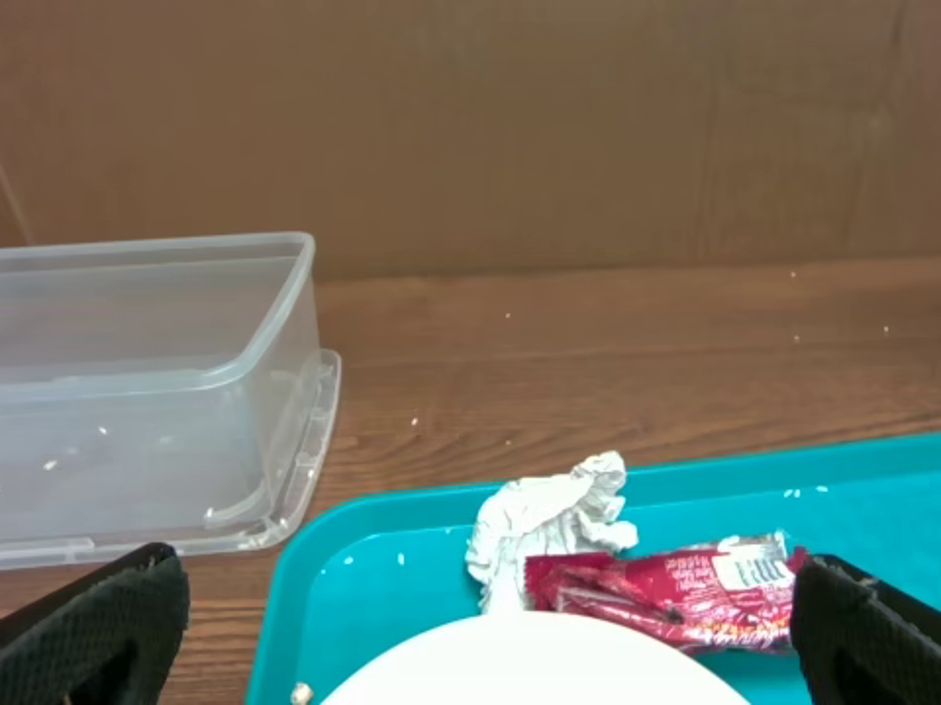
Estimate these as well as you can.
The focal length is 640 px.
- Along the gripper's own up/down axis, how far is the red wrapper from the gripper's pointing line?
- Down: 14.2 centimetres
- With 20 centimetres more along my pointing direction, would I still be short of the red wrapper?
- No
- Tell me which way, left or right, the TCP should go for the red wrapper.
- Right
